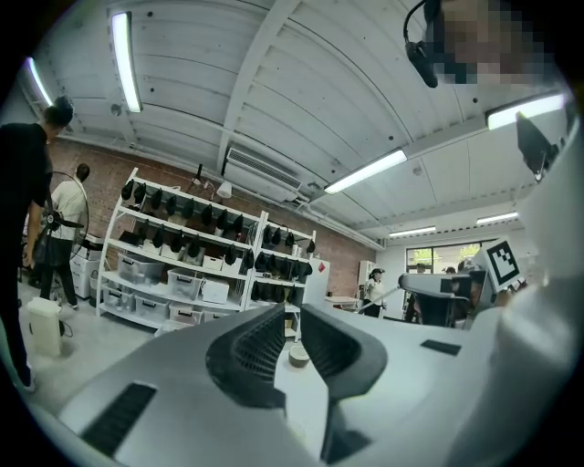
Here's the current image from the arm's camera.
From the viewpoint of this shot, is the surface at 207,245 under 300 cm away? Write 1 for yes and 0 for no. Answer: 1
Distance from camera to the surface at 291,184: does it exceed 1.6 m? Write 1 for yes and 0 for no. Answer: 1
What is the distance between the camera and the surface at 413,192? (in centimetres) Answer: Around 242.9 cm.
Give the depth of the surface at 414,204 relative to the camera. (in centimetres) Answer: It's about 281.1 cm away.
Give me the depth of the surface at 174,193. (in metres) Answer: 1.593 m, roughly.
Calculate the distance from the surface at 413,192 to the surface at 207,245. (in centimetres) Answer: 440.6 cm
